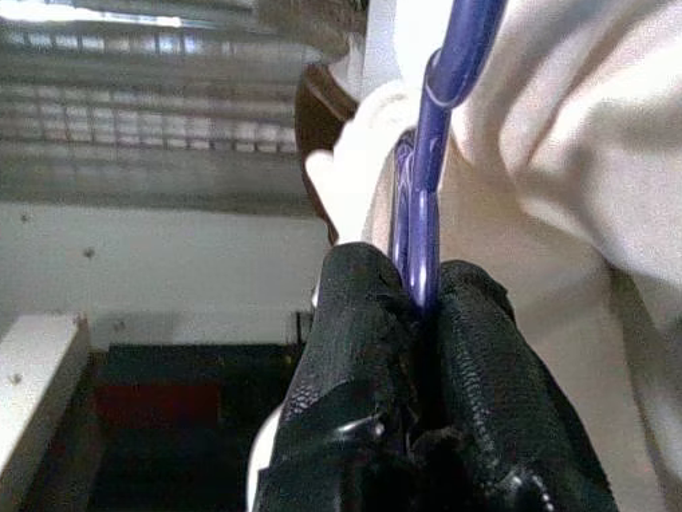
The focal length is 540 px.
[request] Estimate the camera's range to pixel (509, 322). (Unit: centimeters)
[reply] 7.5cm.
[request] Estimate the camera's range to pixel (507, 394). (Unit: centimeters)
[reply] 6.2cm.
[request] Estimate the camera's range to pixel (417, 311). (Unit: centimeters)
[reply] 8.0cm.
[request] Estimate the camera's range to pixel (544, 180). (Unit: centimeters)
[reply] 12.0cm.
